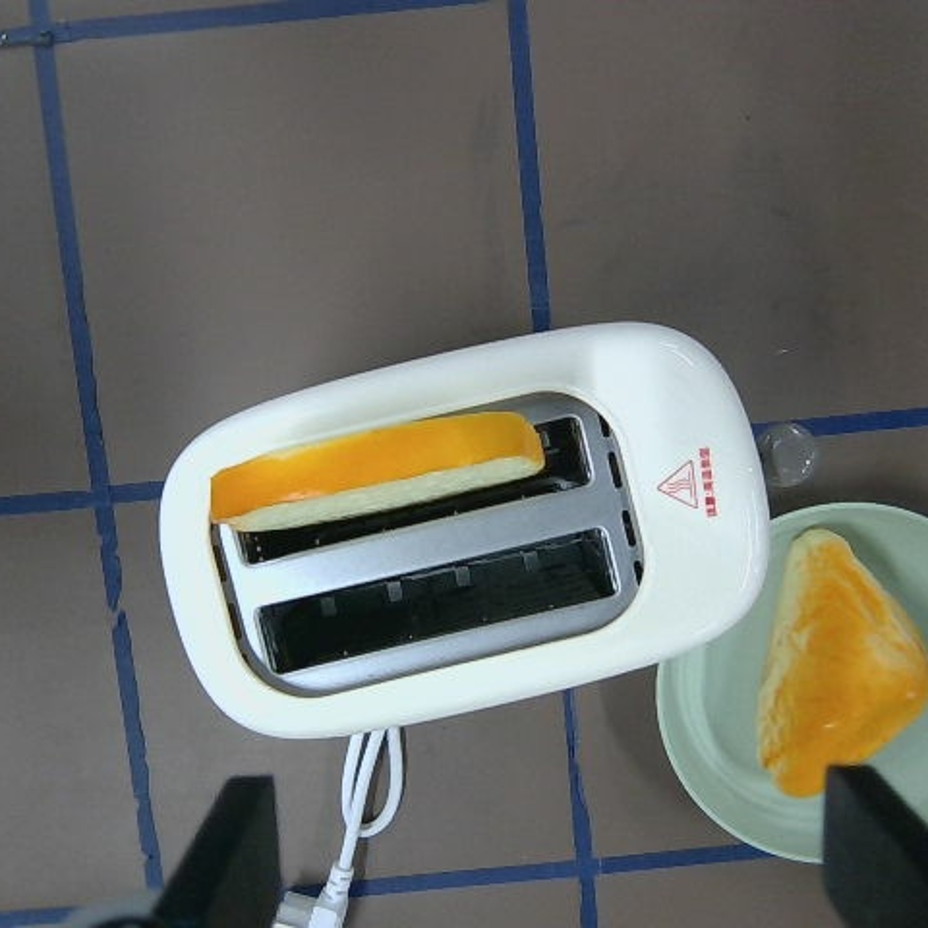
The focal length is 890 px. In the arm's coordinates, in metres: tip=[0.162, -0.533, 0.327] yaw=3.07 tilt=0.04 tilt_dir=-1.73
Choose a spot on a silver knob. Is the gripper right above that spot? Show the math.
Silver knob: pixel (791, 449)
Going straight down, the gripper lands at: (509, 589)
Gap right in the image ≈ 0.110 m
Gap up in the image ≈ 0.052 m
Image right, in the arm's axes = (cos(yaw), sin(yaw)) = (cos(3.07), sin(3.07)) = (-0.997, 0.072)
Image up, in the arm's axes = (-sin(yaw), cos(yaw)) = (-0.072, -0.997)
Move = gap right × image right + gap up × image up = 0.110 × (-0.997, 0.072) + 0.052 × (-0.072, -0.997) = (-0.113, -0.044) m
Target = tip + move = (0.162, -0.533) + (-0.113, -0.044) = (0.049, -0.577) m
Distance to move = √((-0.113)² + (-0.044)²) = 0.121 m
Lined up (within 0.02 m)? 0.121 ≥ 0.02, so no
